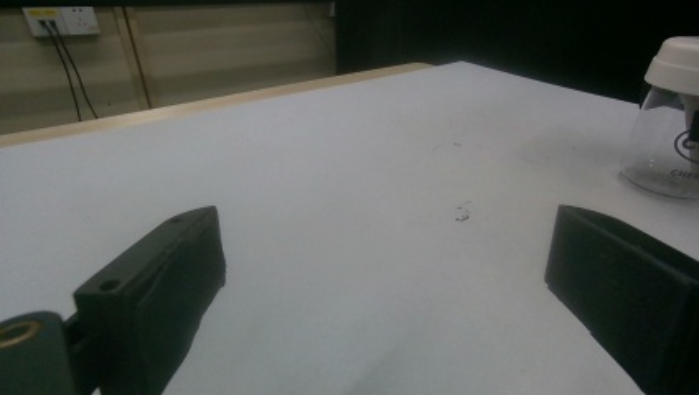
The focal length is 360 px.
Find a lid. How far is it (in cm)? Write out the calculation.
Position in the image: (673, 69)
Opposite edges: (671, 38), (671, 89)
Size in pixels = 89 - 38 = 51 px
Real size ~ 3.9 cm
Depth = focal length * real size / size in pixels = 360 * 3.9 / 51 = 27.5 cm
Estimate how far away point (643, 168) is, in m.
0.310
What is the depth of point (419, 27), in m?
1.064
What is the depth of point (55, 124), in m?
1.202
